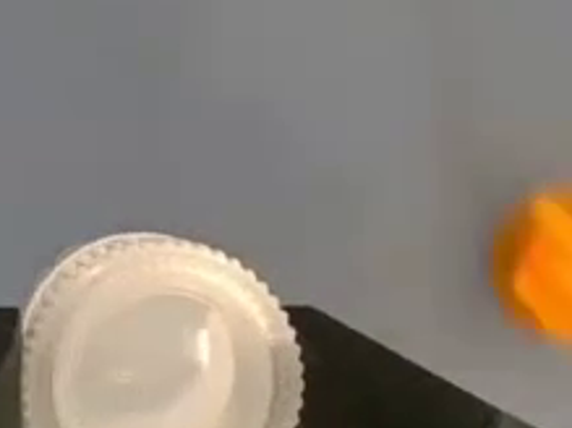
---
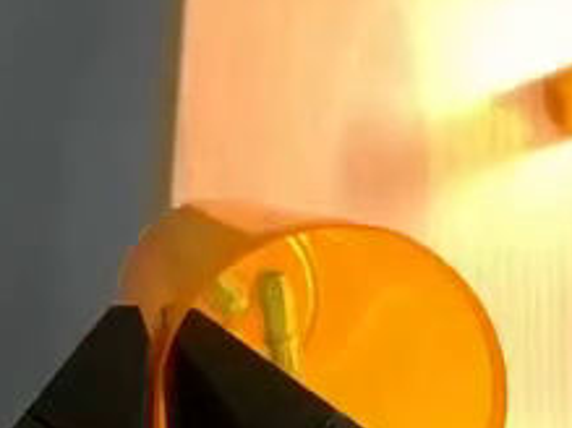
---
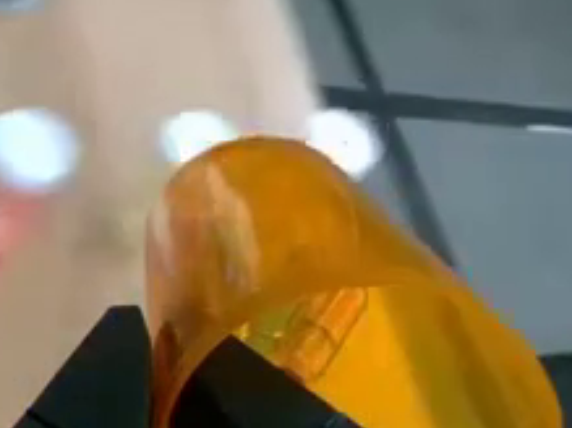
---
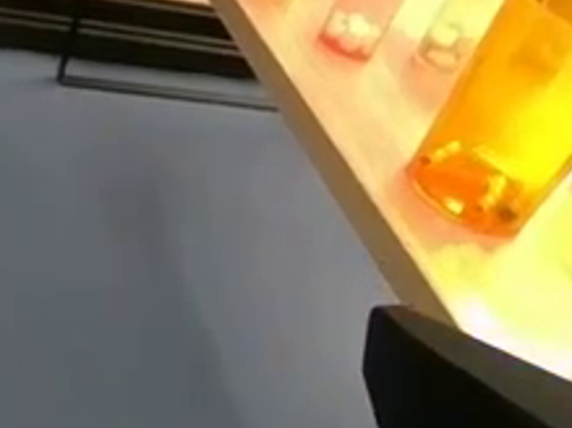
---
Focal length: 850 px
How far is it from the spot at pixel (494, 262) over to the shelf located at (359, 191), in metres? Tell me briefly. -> About 0.041m, straight-line.
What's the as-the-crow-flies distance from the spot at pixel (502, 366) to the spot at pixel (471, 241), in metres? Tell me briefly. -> Around 0.163m.
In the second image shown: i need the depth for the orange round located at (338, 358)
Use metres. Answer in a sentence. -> Its depth is about 0.137m.
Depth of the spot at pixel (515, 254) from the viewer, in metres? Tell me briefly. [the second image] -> Estimated at 0.268m.
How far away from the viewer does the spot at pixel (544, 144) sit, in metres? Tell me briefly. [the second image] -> Roughly 0.286m from the viewpoint.
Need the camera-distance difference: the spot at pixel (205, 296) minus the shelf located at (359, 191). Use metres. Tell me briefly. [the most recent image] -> 0.154m farther.
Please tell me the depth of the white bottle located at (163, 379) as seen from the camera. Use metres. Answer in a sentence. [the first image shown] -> It's roughly 0.096m from the lens.
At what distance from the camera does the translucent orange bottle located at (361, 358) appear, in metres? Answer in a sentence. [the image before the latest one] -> It's roughly 0.113m from the lens.
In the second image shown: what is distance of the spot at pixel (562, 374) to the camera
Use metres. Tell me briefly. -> Estimated at 0.269m.
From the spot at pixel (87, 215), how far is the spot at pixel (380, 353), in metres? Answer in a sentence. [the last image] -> That's roughly 0.326m.
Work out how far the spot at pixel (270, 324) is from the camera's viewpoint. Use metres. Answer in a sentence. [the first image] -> I'd say 0.100m.
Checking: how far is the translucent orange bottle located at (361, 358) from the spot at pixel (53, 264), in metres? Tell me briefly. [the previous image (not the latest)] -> Best guess: 0.198m.
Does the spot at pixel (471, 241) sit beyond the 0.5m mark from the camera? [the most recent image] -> Nope
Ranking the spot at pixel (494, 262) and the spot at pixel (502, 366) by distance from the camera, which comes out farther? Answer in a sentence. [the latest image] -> I'd go with the spot at pixel (494, 262).
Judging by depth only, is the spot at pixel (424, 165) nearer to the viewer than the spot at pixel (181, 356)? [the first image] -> Nope
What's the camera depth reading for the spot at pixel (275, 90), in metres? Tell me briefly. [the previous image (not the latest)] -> 0.398m.
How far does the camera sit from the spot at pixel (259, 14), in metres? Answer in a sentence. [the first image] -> I'd estimate 0.219m.
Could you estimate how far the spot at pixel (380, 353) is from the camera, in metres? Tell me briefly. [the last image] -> Roughly 0.115m from the viewpoint.
